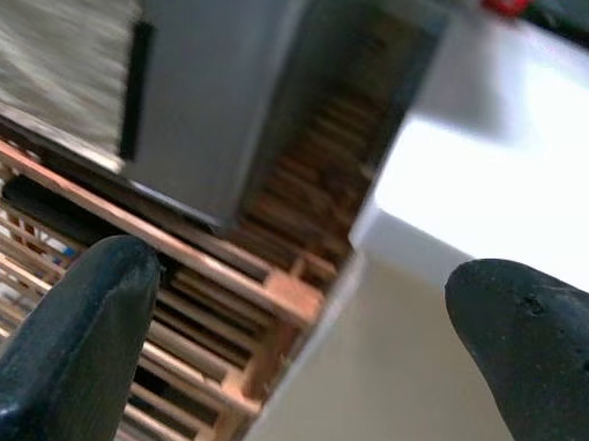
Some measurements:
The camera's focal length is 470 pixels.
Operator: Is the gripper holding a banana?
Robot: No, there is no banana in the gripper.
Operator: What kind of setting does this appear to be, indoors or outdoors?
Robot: Indoors, beside wooden slatted shelving
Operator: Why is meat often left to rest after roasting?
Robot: Resting helps the meat keep more of its juices when it is cut.
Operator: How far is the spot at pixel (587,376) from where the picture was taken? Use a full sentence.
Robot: Seen from the camera, the spot at pixel (587,376) lies at a depth of 0.064 m.
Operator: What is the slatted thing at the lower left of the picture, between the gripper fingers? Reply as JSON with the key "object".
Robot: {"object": "wooden slatted rack"}
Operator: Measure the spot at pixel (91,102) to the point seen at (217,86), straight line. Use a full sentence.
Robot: The straight-line distance between the spot at pixel (91,102) and the point seen at (217,86) is 0.094 m.
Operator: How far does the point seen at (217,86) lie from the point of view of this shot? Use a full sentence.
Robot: The distance from the camera to the point seen at (217,86) is 0.304 m.
